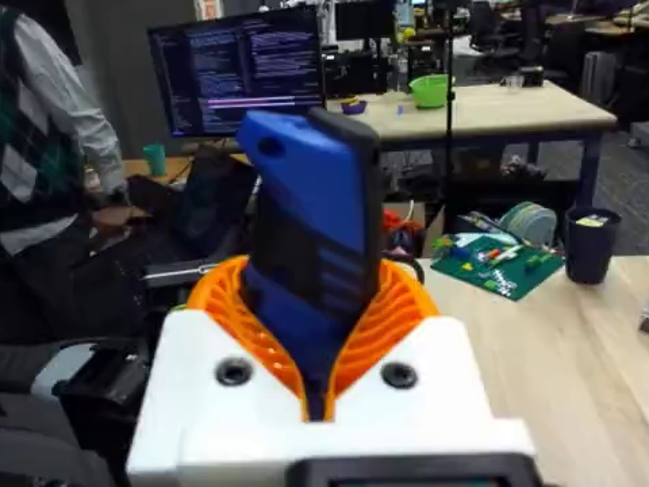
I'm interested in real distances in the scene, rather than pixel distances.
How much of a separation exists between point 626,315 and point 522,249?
216 millimetres

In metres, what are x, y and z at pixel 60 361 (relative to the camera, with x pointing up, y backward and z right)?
(-0.078, -0.319, -0.175)

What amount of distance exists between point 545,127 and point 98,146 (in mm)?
1726

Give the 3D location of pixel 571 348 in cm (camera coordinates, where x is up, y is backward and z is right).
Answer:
(-13.5, -65.6, 31.7)

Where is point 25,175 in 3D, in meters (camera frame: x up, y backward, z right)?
(0.167, -1.170, -0.731)

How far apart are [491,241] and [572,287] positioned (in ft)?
0.587

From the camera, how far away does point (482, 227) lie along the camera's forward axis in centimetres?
99.7

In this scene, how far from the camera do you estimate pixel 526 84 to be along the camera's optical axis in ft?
8.898

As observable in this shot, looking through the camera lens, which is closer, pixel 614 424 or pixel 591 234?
pixel 614 424

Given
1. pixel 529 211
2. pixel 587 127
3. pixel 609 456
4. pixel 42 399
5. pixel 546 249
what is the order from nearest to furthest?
pixel 42 399 < pixel 609 456 < pixel 546 249 < pixel 529 211 < pixel 587 127

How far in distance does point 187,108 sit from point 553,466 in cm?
142.0

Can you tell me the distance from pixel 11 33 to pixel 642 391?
1.330 metres

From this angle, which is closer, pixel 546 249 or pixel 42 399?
pixel 42 399

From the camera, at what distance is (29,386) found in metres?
0.306

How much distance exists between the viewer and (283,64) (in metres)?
1.407

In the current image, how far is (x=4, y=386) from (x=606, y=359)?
645mm

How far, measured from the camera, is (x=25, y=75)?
109.9cm

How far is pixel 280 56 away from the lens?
139.8 cm

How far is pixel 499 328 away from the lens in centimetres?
70.3

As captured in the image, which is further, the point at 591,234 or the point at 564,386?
the point at 591,234

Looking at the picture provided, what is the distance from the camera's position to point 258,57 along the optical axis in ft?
4.659

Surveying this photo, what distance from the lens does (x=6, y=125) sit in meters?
1.116

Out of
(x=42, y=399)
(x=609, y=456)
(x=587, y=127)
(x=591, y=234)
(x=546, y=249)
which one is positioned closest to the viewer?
(x=42, y=399)
